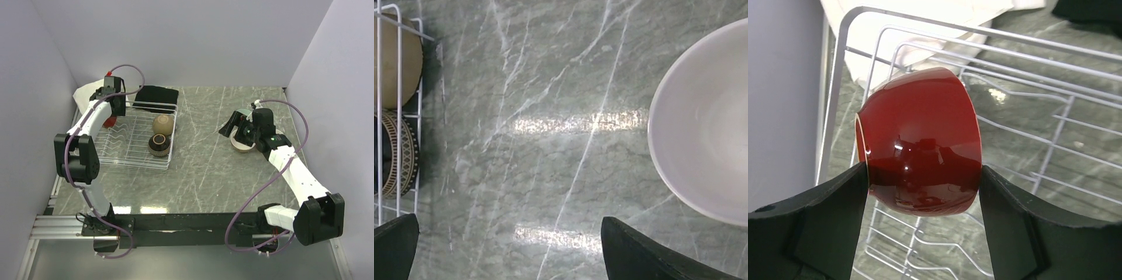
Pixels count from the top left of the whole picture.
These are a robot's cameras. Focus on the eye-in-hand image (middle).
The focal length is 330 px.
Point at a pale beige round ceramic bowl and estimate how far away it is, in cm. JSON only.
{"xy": [726, 125], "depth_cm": 23.7}
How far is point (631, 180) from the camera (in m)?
0.279
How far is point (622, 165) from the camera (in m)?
0.281
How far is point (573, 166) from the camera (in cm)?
30.7
